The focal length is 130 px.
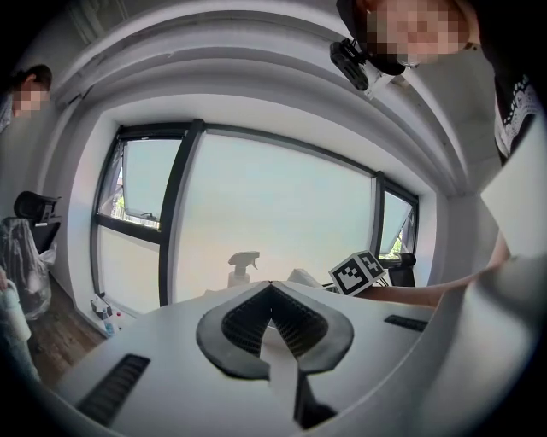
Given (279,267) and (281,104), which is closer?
(281,104)

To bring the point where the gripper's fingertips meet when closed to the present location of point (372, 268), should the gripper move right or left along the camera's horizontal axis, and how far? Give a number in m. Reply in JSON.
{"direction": "right", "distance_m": 0.171}

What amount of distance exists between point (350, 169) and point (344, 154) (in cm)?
17.3

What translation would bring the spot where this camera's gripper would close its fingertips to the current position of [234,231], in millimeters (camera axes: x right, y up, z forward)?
(-264, -38, 752)

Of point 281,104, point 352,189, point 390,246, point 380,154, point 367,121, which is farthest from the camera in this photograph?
point 390,246

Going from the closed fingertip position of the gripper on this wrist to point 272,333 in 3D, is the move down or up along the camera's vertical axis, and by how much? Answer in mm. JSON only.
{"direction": "down", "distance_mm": 262}

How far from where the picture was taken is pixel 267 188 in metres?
0.91

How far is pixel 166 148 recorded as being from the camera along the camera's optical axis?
0.80 metres

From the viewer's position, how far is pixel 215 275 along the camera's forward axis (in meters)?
0.83

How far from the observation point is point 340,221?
0.99 meters

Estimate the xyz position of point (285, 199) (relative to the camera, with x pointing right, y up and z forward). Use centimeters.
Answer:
(10.1, 13.9, 92.3)

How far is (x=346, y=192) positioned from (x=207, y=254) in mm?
1207

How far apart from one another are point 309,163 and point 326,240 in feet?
2.06

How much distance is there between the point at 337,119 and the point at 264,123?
471mm

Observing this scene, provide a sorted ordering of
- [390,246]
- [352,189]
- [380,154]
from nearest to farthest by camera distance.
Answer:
[380,154], [352,189], [390,246]

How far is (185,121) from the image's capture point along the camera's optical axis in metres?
0.74

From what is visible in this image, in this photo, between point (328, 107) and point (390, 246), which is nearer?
point (328, 107)

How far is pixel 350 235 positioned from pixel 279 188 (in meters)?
0.73

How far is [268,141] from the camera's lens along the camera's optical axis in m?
0.89

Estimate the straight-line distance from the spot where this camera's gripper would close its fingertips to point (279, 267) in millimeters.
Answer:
849

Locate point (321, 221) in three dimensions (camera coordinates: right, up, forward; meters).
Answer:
(0.387, -0.024, 0.963)

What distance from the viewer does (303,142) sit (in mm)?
892

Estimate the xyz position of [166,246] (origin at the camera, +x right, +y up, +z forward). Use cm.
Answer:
(-68.9, -18.2, 69.5)

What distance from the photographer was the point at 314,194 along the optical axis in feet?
3.15

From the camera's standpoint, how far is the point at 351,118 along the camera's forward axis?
25.67 inches

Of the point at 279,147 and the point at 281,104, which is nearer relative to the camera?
the point at 281,104

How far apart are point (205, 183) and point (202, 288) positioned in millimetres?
767
